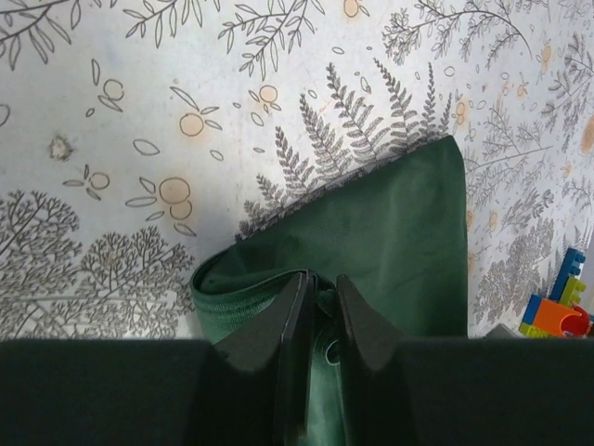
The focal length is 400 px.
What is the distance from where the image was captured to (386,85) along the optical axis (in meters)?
0.20

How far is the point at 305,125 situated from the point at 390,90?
0.06m

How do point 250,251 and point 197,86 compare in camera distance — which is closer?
point 197,86

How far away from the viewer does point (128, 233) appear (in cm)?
14.1

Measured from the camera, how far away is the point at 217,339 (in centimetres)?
15.9

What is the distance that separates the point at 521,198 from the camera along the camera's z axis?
329 millimetres

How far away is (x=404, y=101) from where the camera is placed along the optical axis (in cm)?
20.7

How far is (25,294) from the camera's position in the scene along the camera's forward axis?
12.8cm

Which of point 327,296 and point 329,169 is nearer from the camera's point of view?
point 327,296

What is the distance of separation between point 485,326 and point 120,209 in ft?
1.10

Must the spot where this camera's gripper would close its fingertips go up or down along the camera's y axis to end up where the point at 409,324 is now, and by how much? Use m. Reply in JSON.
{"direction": "down", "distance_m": 0.045}

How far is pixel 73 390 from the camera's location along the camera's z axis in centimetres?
3.3

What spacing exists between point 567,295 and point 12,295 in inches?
20.19

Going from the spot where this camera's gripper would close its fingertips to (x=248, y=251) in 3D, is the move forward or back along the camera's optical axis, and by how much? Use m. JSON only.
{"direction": "forward", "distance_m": 0.020}

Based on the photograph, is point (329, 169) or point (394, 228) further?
point (394, 228)

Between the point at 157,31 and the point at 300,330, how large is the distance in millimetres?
103

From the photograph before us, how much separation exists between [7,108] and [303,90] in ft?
0.33

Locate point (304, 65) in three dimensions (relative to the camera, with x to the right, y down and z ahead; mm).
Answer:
(4, -65, 165)

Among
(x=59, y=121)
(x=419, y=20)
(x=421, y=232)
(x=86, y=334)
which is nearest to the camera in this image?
(x=59, y=121)

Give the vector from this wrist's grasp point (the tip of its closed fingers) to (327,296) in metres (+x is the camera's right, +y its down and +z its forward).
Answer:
(0.001, 0.006, -0.007)

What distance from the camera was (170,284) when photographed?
0.16 metres

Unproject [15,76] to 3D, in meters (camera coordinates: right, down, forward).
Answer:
(-0.075, -0.039, 0.113)

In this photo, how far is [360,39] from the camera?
0.18 m

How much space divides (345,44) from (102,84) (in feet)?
0.33

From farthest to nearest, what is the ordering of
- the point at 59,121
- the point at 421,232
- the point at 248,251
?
the point at 421,232 > the point at 248,251 > the point at 59,121

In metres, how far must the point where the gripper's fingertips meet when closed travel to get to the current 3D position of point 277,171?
0.05

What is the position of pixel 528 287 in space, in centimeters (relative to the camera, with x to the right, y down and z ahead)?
(24.3, 6.8, 39.8)
